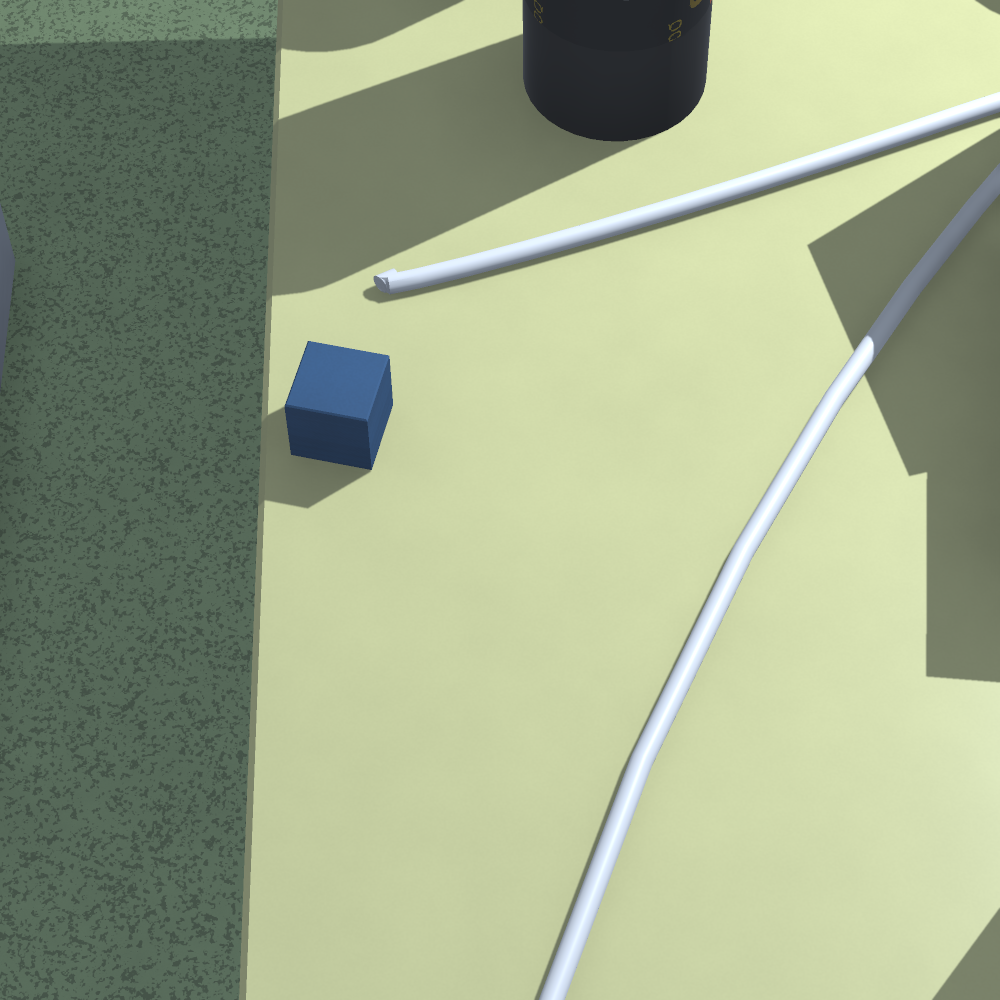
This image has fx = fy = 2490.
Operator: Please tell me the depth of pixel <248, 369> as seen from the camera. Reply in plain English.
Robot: It's 66.6 inches away.
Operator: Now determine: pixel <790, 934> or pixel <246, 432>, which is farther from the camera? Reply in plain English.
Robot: That would be pixel <246, 432>.
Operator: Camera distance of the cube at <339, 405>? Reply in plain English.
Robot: I'd estimate 27.8 inches.
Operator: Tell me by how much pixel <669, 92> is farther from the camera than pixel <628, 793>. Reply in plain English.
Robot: It's 5.1 inches farther away.
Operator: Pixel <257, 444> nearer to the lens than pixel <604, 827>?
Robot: No.
